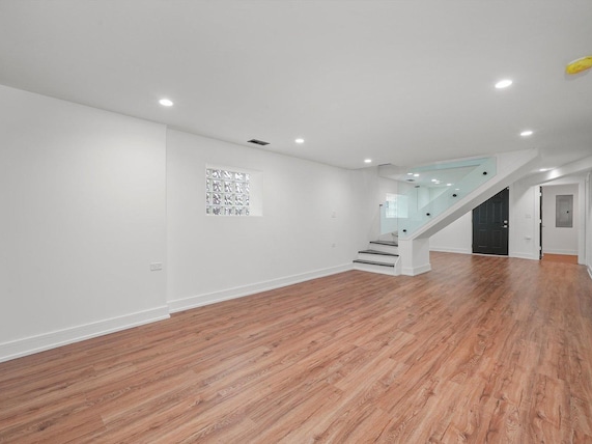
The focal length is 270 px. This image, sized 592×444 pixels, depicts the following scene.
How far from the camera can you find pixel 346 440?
5.37ft

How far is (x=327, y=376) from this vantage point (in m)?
2.32

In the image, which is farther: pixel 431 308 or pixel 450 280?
pixel 450 280

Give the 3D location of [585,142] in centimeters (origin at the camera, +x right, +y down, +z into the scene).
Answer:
(487, -135, 467)

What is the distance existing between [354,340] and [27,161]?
12.9 ft

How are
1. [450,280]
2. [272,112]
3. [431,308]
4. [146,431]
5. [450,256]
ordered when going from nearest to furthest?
[146,431]
[272,112]
[431,308]
[450,280]
[450,256]

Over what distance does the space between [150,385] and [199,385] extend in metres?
0.40

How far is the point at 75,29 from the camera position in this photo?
5.85 ft

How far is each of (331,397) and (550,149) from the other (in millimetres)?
6030

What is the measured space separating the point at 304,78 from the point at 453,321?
3502 millimetres

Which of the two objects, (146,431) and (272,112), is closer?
(146,431)

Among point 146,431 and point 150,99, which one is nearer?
point 146,431

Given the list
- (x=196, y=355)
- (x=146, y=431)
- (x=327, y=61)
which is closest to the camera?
(x=146, y=431)

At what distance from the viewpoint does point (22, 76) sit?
2362 mm

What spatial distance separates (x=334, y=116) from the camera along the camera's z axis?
3.42 metres

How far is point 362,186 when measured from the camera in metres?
7.55

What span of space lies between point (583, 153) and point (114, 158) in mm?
8228

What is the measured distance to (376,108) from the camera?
125 inches

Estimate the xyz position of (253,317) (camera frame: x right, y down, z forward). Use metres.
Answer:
(-0.59, 1.31, 3.65)

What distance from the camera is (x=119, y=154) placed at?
325 centimetres

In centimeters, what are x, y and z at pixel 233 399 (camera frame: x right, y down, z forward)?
(-47, 133, 200)

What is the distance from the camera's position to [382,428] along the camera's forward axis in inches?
68.5

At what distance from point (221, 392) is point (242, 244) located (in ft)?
9.27
